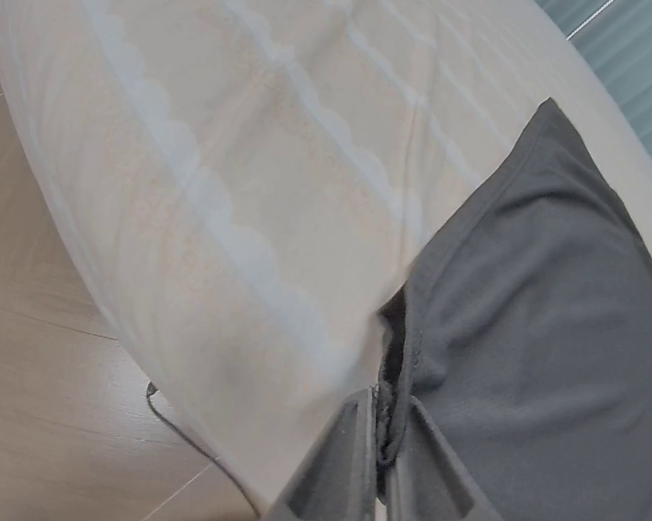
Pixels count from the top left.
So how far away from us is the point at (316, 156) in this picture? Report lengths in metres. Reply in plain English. Maybe 0.148 m.
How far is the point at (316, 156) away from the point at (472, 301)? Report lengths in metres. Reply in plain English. roughly 0.105 m
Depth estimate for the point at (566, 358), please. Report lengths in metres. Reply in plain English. It's 0.158 m away.
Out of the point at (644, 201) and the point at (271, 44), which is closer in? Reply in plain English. Closer: the point at (271, 44)
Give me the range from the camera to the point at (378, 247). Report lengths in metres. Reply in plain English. That's 0.146 m.
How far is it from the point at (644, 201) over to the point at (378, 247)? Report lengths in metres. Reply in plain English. It comes to 0.674 m.
